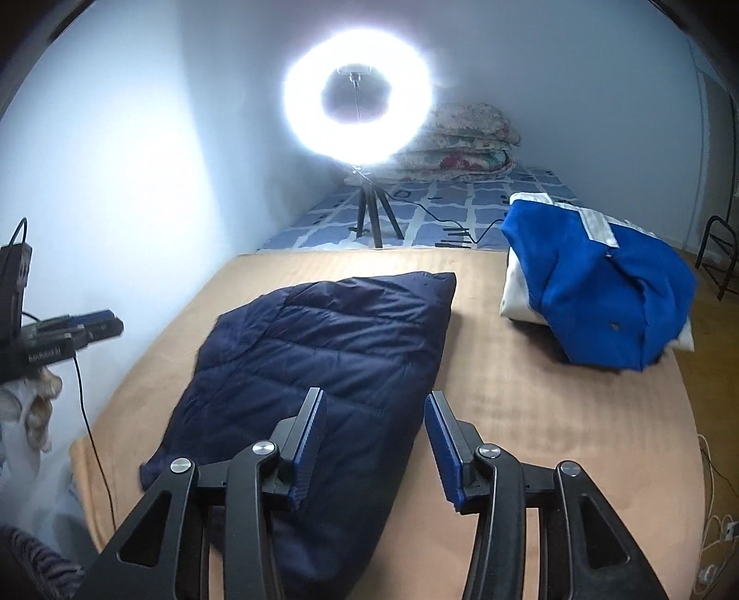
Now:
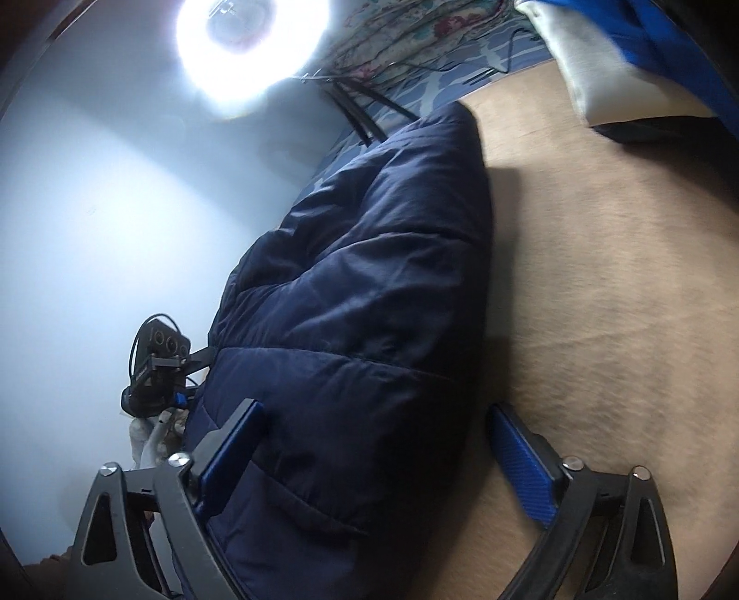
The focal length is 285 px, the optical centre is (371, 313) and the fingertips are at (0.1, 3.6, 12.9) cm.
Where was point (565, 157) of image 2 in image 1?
[485, 319]
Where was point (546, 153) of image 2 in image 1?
[476, 313]
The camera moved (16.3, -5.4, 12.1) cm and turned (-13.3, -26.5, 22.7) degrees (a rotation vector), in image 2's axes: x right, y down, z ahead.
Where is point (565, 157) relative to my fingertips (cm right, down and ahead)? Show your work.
Match in image 1: (485, 319)
Lens distortion: too large to triangulate
Depth by eye ≈ 14.4 cm
Right of the camera ≈ 13.8 cm
Down from the camera ≈ -11.1 cm
From the fingertips = (right, down, depth) − fingertips = (13.8, -11.1, 14.4) − (0.1, 3.6, 12.9) = (13.7, -14.7, 1.5) cm
Would closing now pinch that exact spot? no
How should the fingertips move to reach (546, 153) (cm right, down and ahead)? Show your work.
Match in image 1: (476, 313)
Lens distortion: too large to triangulate
Depth by eye ≈ 16.1 cm
Right of the camera ≈ 13.3 cm
Down from the camera ≈ -12.2 cm
From the fingertips = (right, down, depth) − fingertips = (13.3, -12.2, 16.1) − (0.1, 3.6, 12.9) = (13.2, -15.8, 3.2) cm
Would closing now pinch that exact spot? no
